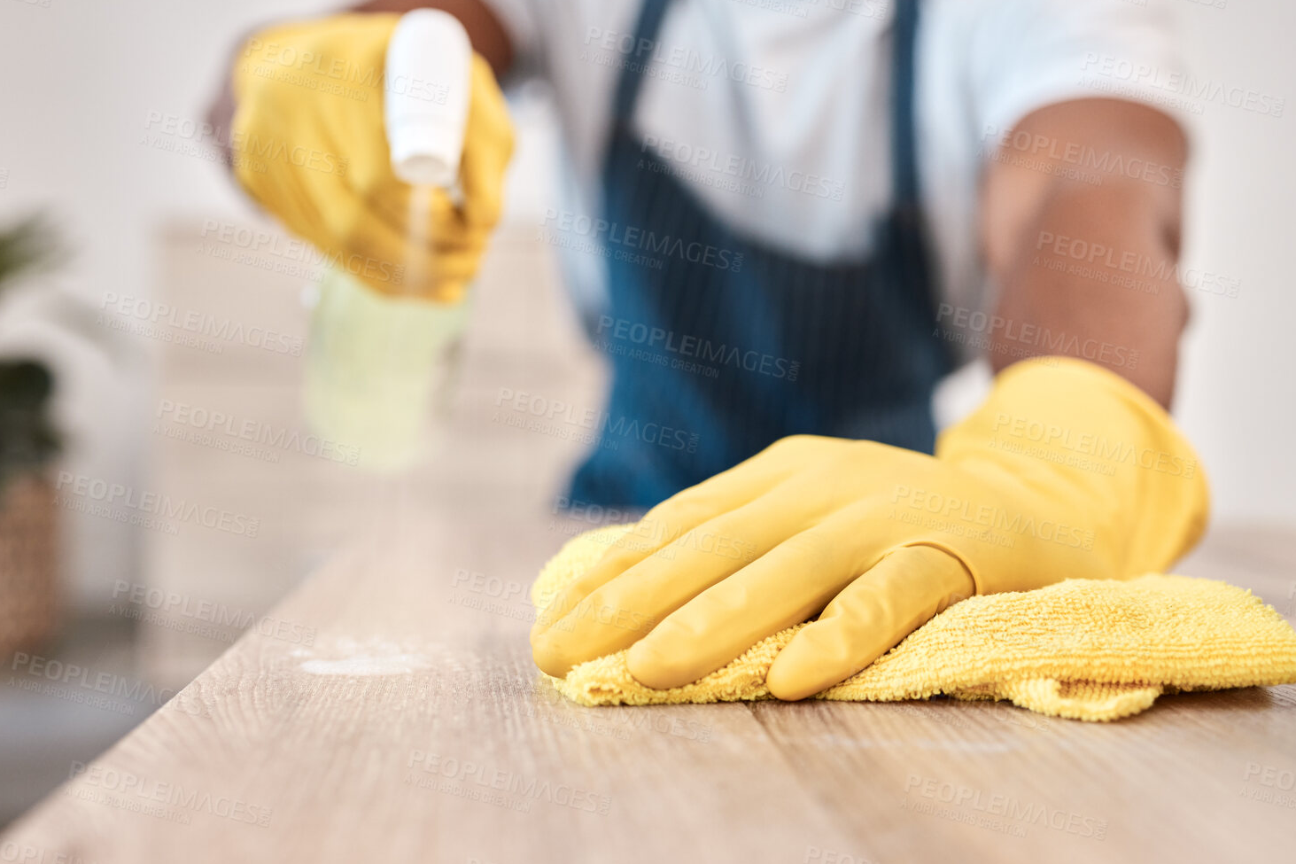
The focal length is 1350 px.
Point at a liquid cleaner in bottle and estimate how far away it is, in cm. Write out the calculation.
Location: (374, 328)
Endpoints: (365, 466), (438, 10)
Apparent size = √((438 - 365)² + (466 - 10)²) = 462 px
Real size ≈ 28.5 cm
Distance from the camera = focal length × real size / apparent size = 1350 × 28.5 / 462 = 83.3 cm
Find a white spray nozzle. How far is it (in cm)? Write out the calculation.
Location: (428, 96)
Endpoints: (425, 183), (430, 10)
Apparent size = √((430 - 425)² + (183 - 10)²) = 173 px
Real size ≈ 7.2 cm
Distance from the camera = focal length × real size / apparent size = 1350 × 7.2 / 173 = 56.2 cm
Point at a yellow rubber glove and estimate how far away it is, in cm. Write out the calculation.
Location: (889, 533)
Endpoints: (531, 639), (1189, 446)
Apparent size = √((1189 - 531)² + (639 - 446)²) = 686 px
Real size ≈ 24.0 cm
Distance from the camera = focal length × real size / apparent size = 1350 × 24.0 / 686 = 47.2 cm
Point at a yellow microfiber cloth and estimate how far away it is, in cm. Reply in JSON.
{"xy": [1004, 649], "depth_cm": 42.1}
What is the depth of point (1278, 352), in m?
1.82
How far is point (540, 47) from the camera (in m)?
0.97
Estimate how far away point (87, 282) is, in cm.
199.8
